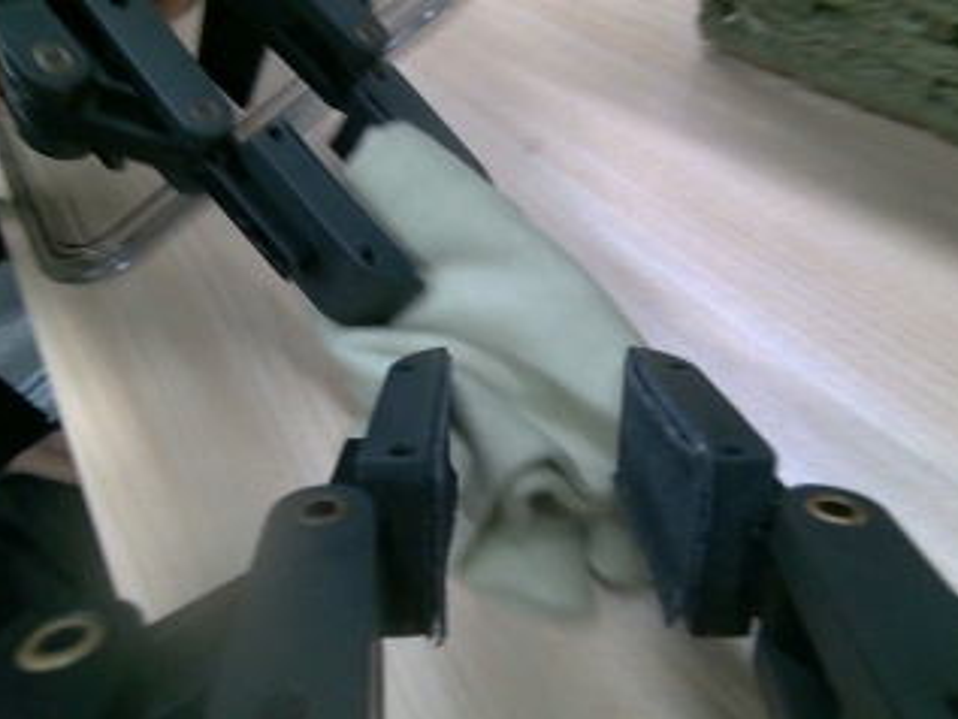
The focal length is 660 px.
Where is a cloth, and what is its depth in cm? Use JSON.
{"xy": [536, 333], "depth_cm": 9.6}
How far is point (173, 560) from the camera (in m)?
0.15
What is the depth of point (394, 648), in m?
0.12
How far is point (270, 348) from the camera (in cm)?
17.3
